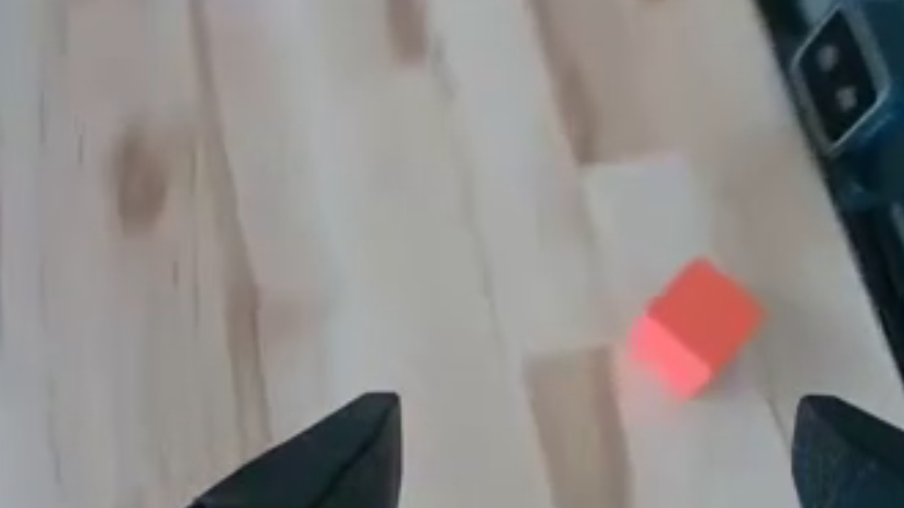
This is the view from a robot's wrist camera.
The red block has a width of 0.033 m.
The red block sits 0.283 m from the camera.
